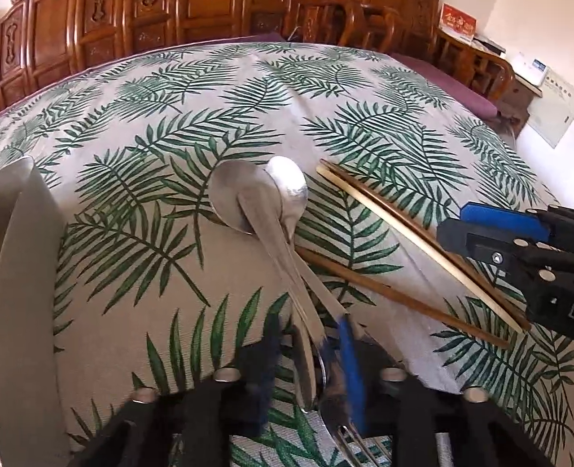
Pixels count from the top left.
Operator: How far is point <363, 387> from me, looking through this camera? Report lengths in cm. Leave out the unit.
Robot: 7.0
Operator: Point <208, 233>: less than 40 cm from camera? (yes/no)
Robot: Yes
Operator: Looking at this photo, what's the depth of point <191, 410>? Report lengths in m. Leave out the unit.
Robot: 0.059
